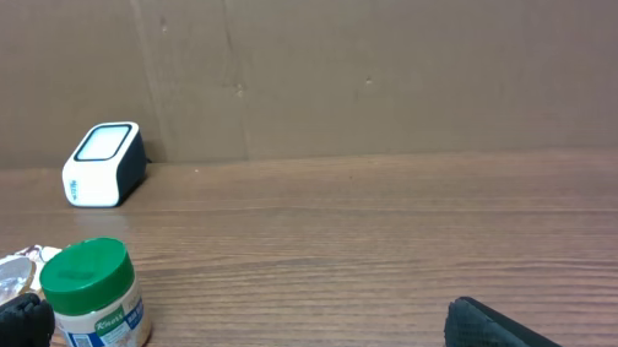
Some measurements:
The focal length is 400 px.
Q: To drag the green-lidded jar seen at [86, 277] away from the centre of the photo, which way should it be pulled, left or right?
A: left
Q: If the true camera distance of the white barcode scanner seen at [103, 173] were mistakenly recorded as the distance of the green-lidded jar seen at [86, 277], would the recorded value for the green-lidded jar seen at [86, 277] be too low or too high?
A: too high
